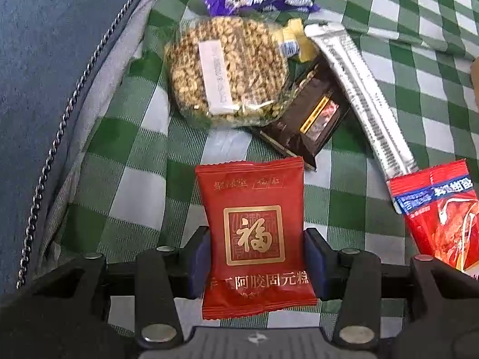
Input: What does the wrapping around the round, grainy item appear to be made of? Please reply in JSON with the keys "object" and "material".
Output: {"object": "wrapping around the round, grainy item", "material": "clear plastic"}
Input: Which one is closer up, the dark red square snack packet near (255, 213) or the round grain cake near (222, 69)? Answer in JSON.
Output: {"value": "dark red square snack packet"}
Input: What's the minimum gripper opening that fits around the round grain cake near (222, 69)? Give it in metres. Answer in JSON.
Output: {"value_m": 0.079}
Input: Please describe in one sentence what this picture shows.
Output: A black gripper is positioned around a red packet with gold Chinese lettering, which lies on a green and white checked cloth among several other packaged snacks.
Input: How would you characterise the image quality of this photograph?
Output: The image is somewhat soft and grainy, although the main objects remain recognisable.
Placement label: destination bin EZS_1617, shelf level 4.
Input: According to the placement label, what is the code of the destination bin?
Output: EZS_1617
